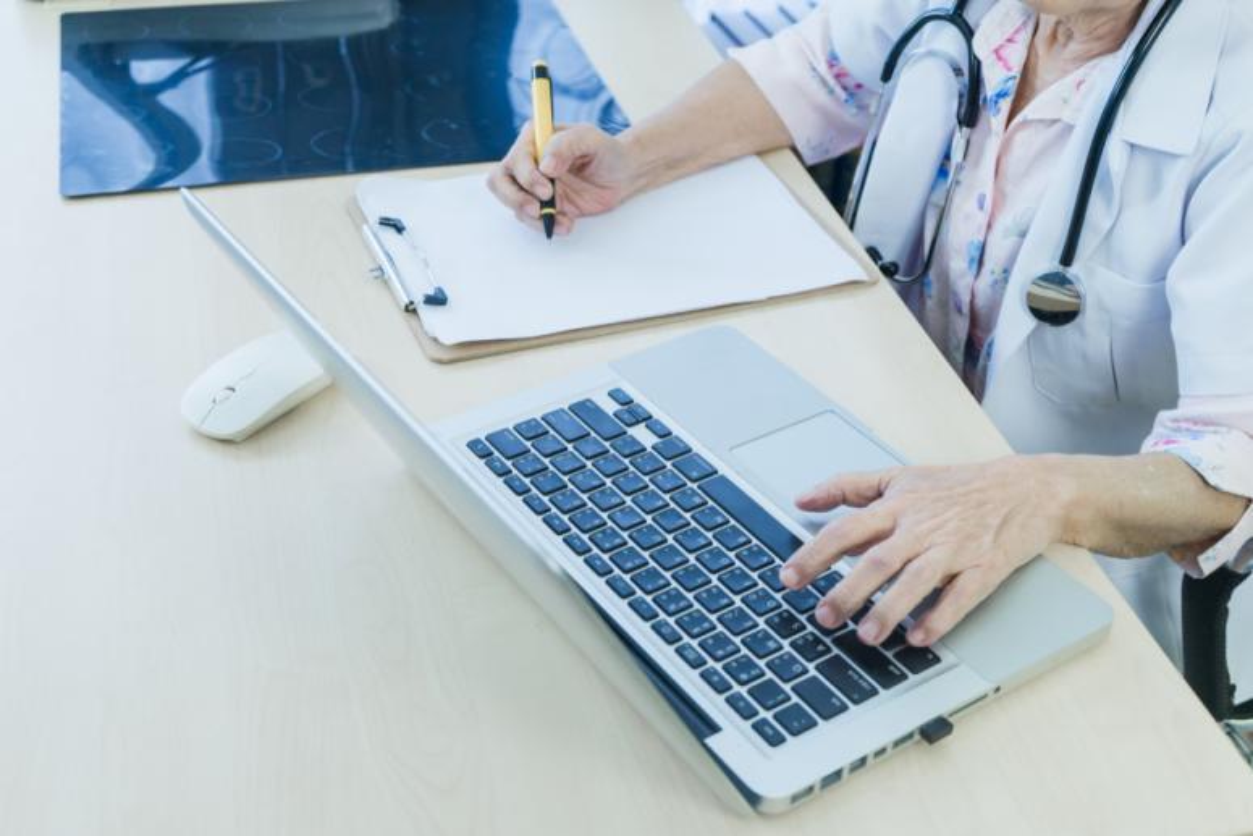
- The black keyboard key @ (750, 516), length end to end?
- 0.09 m
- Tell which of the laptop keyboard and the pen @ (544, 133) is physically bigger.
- the laptop keyboard
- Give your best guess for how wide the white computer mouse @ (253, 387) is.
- 0.05 m
